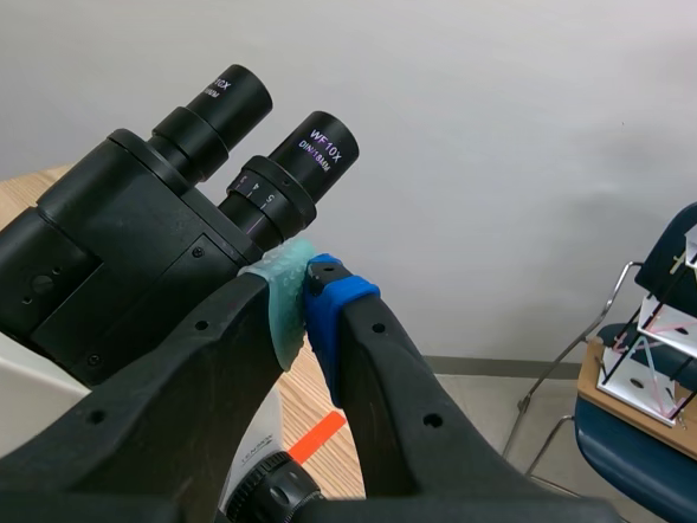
Prompt: How far is pixel (669, 262) located from pixel (517, 236)? Answer in inches. Digits only.
Response: 14.2

Prompt: How long would a straight line from pixel (238, 89) to the eyepieces @ (305, 159) be? Answer in inches. Digits only.
Response: 1.5

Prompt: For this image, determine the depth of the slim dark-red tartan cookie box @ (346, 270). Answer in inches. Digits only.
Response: Can't see any slim dark-red tartan cookie box

Prompt: At which pixel can you see a can, and how far away, in inches?
Response: Not in view

